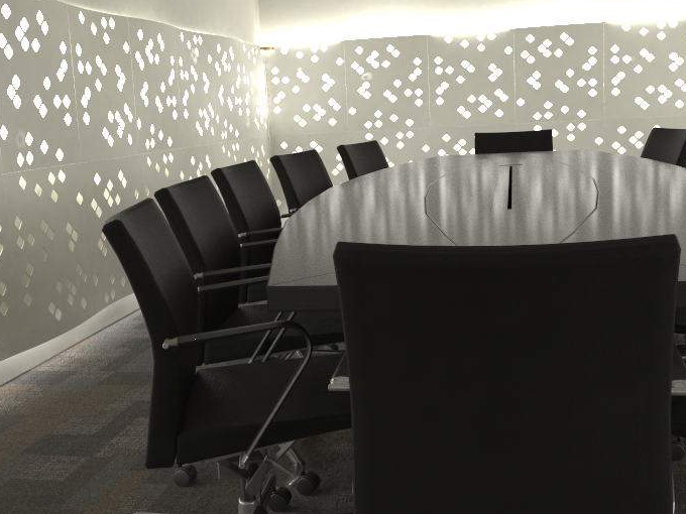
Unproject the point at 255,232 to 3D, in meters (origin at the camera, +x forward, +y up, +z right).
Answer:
(2.83, 0.08, -0.28)

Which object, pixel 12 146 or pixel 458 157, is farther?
pixel 458 157

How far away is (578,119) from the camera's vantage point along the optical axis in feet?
20.3

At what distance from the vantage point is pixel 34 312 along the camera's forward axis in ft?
10.9

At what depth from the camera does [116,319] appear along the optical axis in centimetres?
417

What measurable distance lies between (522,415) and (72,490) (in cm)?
150

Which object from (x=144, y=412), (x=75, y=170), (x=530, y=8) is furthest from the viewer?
(x=530, y=8)

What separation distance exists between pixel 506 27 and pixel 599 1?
0.64 m

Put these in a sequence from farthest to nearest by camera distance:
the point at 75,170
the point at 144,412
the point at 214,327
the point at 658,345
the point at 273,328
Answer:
the point at 75,170 → the point at 144,412 → the point at 214,327 → the point at 273,328 → the point at 658,345

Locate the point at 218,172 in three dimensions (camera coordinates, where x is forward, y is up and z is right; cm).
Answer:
(286, 27, -40)

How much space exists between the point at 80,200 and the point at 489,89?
3.37m

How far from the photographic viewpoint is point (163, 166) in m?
4.64

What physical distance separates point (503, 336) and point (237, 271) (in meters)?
1.12

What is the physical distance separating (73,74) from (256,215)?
3.83ft

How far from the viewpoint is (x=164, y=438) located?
1.58m

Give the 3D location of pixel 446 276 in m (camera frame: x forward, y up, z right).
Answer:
(1.08, -0.02, 0.12)

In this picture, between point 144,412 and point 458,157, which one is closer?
point 144,412

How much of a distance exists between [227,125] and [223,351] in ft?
12.0

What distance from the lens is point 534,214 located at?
6.86 feet

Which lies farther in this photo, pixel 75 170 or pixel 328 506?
pixel 75 170

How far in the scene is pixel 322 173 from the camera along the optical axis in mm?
3837

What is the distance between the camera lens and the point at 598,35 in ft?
19.9

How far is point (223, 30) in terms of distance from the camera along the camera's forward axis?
578 centimetres
